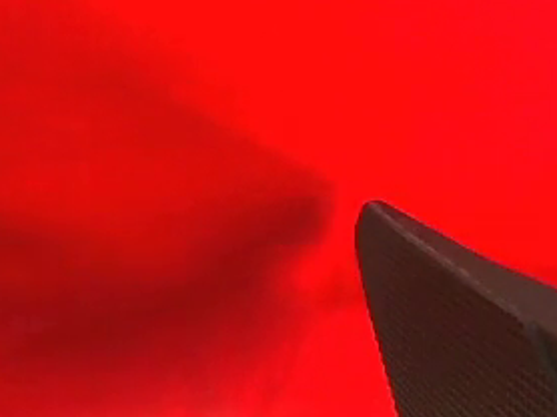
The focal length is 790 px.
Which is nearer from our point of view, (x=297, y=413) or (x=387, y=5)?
(x=387, y=5)

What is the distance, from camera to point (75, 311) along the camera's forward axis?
0.168m

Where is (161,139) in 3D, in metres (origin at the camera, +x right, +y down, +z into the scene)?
(-0.024, -0.014, 0.162)

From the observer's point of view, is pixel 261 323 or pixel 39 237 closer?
pixel 39 237

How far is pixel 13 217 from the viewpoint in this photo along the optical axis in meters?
0.156

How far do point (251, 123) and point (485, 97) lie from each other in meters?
0.055

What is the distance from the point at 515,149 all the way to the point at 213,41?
0.249 feet

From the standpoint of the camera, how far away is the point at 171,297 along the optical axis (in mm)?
175

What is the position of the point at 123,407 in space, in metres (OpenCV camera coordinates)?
(-0.035, 0.045, 0.178)

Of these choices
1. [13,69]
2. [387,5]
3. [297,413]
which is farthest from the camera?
[297,413]

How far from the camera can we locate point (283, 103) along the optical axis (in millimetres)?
169

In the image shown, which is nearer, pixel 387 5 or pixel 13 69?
pixel 13 69

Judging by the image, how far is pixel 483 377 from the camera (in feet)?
0.338

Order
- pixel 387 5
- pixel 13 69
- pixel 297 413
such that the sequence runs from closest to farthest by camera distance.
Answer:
pixel 13 69 → pixel 387 5 → pixel 297 413

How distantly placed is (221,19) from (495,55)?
0.210ft

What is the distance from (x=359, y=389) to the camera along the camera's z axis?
0.193 m

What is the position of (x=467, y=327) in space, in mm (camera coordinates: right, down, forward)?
(23, 15, 107)

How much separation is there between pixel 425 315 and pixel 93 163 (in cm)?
7.4

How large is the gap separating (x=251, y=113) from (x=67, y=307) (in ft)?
0.188

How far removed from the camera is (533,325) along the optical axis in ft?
0.311

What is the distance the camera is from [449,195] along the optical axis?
18.7cm

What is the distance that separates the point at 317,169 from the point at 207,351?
0.048 meters

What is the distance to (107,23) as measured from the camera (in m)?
0.152
